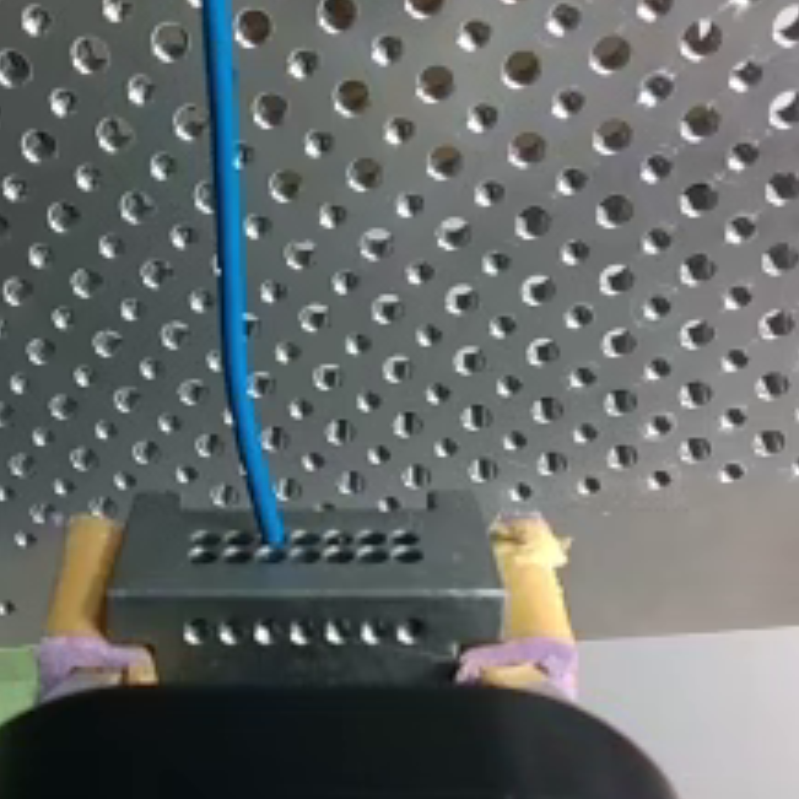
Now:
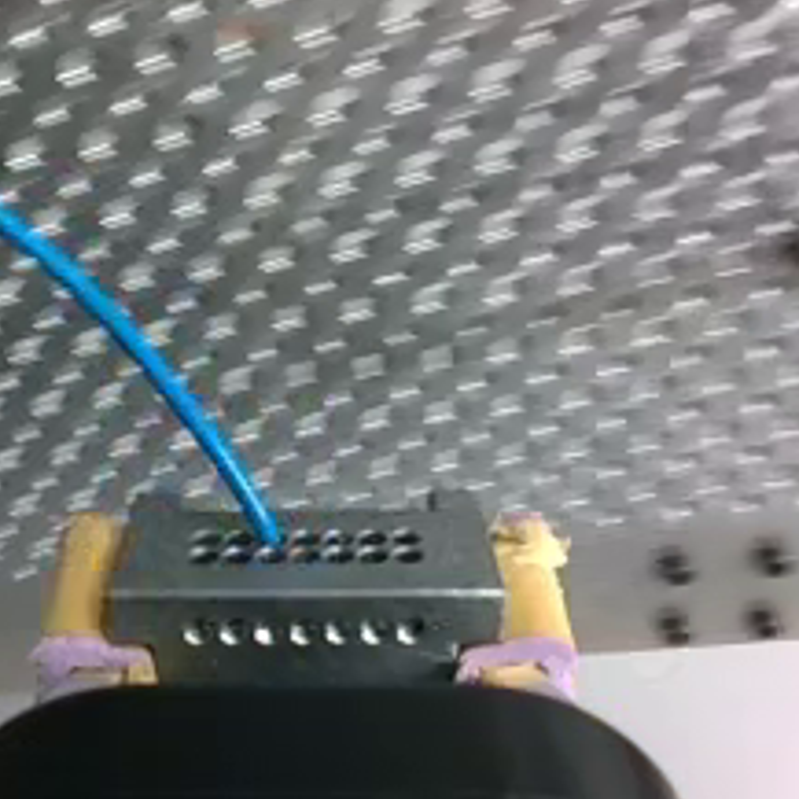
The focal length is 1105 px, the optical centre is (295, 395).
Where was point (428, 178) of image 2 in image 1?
out of view
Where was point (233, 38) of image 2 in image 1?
out of view
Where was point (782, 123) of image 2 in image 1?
out of view
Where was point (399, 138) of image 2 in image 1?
out of view
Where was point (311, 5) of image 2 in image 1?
out of view
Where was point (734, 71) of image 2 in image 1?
out of view
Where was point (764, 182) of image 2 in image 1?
out of view
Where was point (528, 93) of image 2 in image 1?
out of view
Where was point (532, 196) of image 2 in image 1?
out of view
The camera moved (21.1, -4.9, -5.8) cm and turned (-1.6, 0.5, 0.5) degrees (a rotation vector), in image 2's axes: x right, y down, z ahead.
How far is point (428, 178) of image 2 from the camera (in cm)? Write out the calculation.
Same point in image 1: out of view, so can't triangulate
Estimated depth ≈ 27.9 cm
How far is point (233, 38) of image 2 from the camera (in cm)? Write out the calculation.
Same point in image 1: out of view, so can't triangulate
Estimated depth ≈ 26.3 cm
